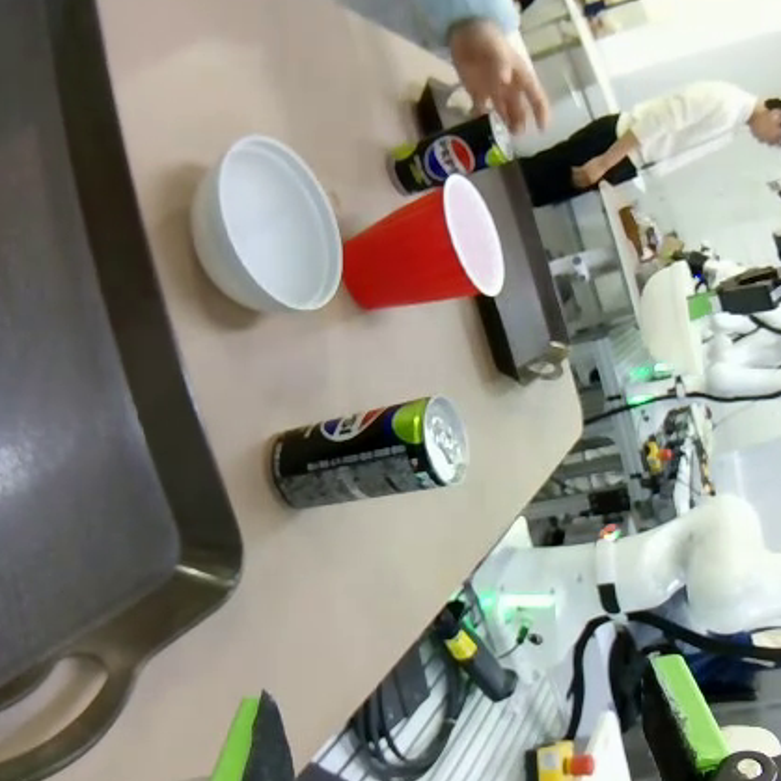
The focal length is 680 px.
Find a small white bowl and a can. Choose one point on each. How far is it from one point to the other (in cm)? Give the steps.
Small white bowl: pixel (263, 222), depth: about 44.1 cm
Can: pixel (401, 448), depth: about 37.7 cm
Gap across the image: about 18.1 cm
Depth gap = 44.1 - 37.7 = 6.4 cm
Straight-line distance = sqrt(gap across the image^2 + depth gap^2) = sqrt(18.1^2 + 6.4^2) = 19.2 cm
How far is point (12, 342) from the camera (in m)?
0.278
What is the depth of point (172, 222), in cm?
39.2
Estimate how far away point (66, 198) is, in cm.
31.4
